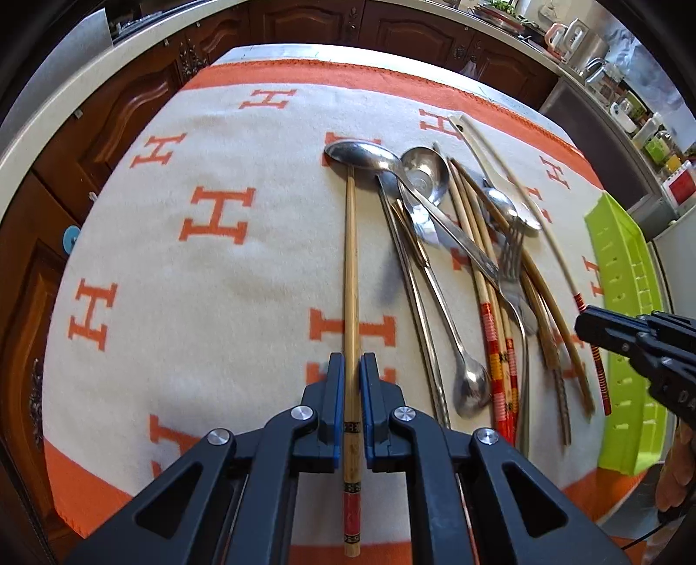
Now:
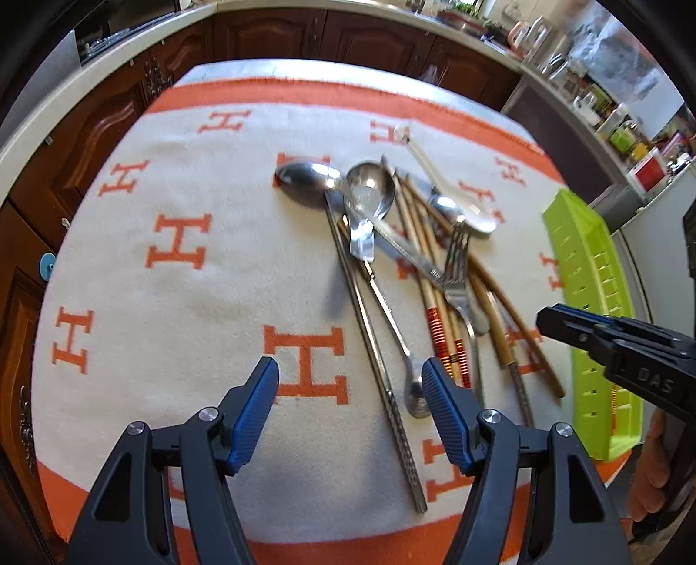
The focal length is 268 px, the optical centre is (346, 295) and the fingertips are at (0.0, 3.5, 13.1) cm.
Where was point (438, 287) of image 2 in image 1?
[492, 281]
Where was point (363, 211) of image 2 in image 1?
[418, 197]
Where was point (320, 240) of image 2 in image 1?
[373, 222]
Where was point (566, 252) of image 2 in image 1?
[606, 258]
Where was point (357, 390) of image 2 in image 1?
[406, 385]
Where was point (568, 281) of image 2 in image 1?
[608, 288]
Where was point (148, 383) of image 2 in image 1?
[173, 366]
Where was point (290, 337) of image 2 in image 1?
[339, 324]
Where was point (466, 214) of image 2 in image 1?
[517, 210]
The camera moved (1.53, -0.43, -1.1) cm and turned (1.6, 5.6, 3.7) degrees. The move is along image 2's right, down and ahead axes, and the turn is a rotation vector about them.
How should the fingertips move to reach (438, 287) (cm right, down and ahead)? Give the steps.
Same point in image 1: (492, 281)
Lens distortion: too large to triangulate
Depth by eye ≈ 17.2 cm
Right of the camera ≈ 6.2 cm
Down from the camera ≈ -0.5 cm
Offset = (right, down, depth) - fingertips = (6.2, -0.5, 17.2) - (0.0, 3.5, 13.1) = (6.2, -4.0, 4.1) cm
If I closed now, would that point be between the fingertips? no
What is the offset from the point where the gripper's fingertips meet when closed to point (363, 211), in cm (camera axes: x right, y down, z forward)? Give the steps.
Same point in image 1: (418, 197)
Lens distortion: too large to triangulate
Depth by eye ≈ 18.0 cm
Right of the camera ≈ 1.1 cm
Down from the camera ≈ -5.8 cm
Offset = (right, down, depth) - fingertips = (1.1, -5.8, 18.0) - (0.0, 3.5, 13.1) = (1.1, -9.3, 4.9) cm
If I closed now, would that point be between the fingertips? no
